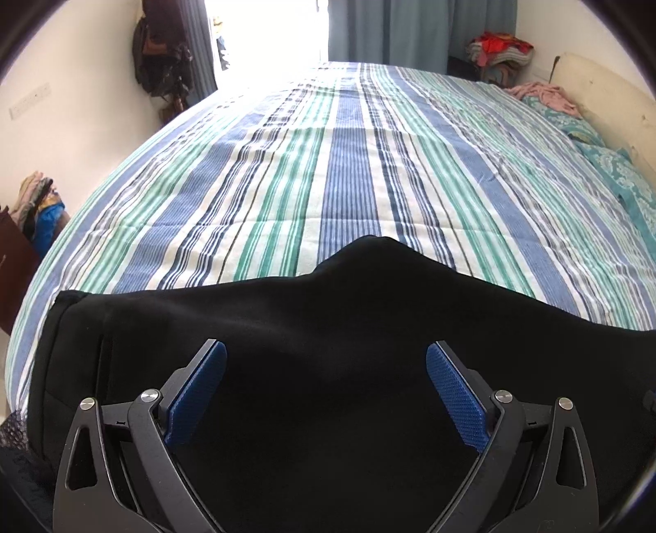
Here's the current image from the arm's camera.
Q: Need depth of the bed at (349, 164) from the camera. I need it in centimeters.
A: 29.5
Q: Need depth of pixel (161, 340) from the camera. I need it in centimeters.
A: 12.3
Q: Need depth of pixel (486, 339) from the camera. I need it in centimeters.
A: 12.5
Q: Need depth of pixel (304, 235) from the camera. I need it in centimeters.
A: 21.5
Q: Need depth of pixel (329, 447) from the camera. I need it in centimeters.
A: 10.0
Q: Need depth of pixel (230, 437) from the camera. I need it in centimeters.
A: 10.0
